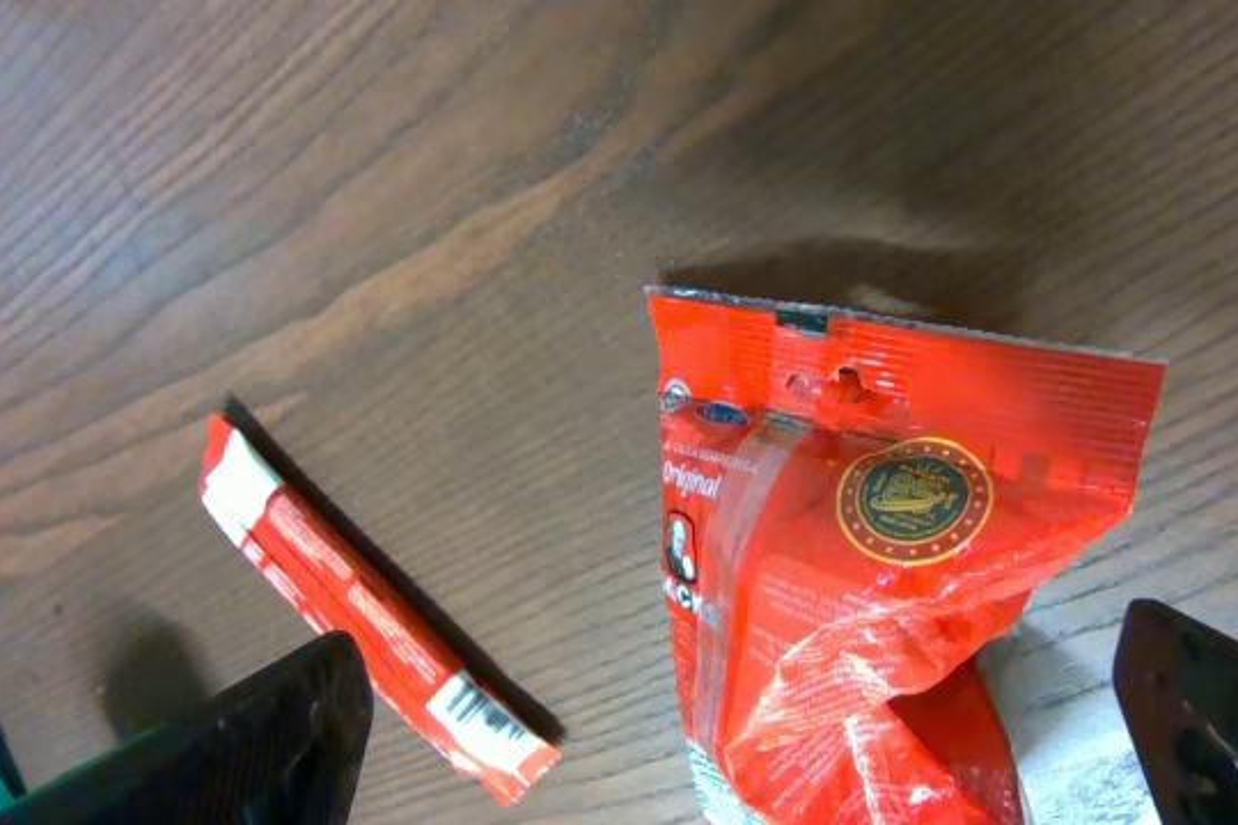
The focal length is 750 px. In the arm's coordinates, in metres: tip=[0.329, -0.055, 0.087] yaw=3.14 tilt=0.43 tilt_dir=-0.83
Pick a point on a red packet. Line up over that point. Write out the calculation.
Red packet: pixel (303, 558)
Going straight down, the gripper lands at: (787, 580)
Gap right in the picture ~ -0.167 m
Gap up in the picture ~ -0.028 m, ignoring height (the point only appears above the landing spot because of the viewpoint)
Picture right, in the arm's axes = (cos(yaw), sin(yaw)) = (cos(3.14), sin(3.14)) = (-1.000, 0.002)
Picture up, in the arm's axes = (-sin(yaw), cos(yaw)) = (-0.002, -1.000)
Move = gap right * picture right + gap up * picture up = -0.167 * (-1.000, 0.002) + (-0.028) * (-0.002, -1.000) = (0.167, 0.028) m
Target = tip + move = (0.329, -0.055) + (0.167, 0.028) = (0.496, -0.027) m
Length of the move = sqrt(0.167**2 + 0.028**2) = 0.169 m
Lined up before moving (within 0.02 m)? 0.169 >= 0.02, so no
